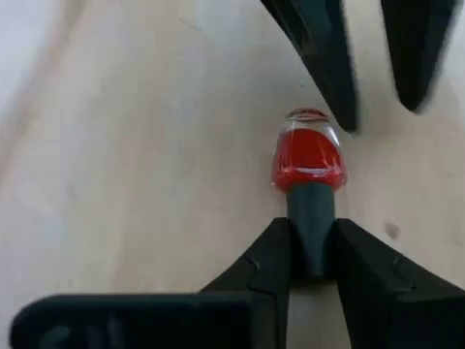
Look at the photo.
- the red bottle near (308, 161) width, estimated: 2.1 cm.
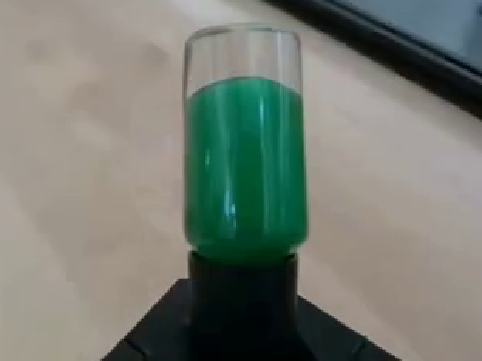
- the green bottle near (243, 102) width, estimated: 1.7 cm.
